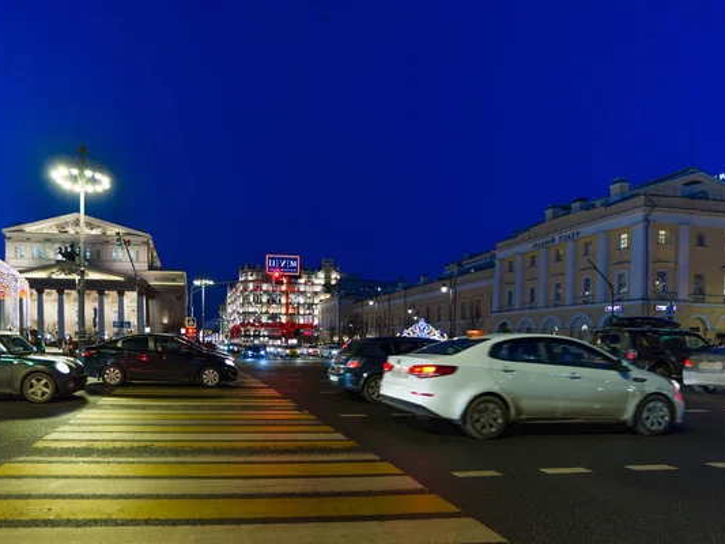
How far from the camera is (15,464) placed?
710 cm

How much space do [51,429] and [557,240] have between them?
189 feet

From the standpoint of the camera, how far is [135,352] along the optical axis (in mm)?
16590

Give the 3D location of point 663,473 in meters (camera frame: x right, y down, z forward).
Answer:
(3.66, 2.46, 7.44)

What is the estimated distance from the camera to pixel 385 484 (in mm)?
6520

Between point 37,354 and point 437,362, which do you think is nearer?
point 437,362

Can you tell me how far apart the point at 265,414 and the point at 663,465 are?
6.99 meters

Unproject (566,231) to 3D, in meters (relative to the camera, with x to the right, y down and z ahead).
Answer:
(20.00, -3.93, 59.64)

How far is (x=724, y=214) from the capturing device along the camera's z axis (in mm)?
53028

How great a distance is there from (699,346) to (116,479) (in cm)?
2082

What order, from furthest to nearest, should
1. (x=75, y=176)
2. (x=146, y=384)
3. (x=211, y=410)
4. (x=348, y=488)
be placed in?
(x=75, y=176) → (x=146, y=384) → (x=211, y=410) → (x=348, y=488)

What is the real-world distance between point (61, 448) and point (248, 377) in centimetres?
1387

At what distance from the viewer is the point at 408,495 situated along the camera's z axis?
6.12 metres

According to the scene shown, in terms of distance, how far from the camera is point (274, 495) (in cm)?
603

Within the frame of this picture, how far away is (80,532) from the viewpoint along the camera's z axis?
4875mm

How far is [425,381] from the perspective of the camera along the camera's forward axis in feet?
30.4

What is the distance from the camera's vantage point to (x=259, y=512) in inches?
217

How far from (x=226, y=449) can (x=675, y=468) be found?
5.85 m

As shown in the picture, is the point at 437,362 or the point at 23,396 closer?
the point at 437,362

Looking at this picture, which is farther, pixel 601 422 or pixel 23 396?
pixel 23 396

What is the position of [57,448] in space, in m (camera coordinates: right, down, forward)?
(-4.14, 2.40, 8.08)

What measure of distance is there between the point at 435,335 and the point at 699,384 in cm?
4228

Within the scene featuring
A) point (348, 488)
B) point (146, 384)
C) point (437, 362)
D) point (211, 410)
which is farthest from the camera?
point (146, 384)
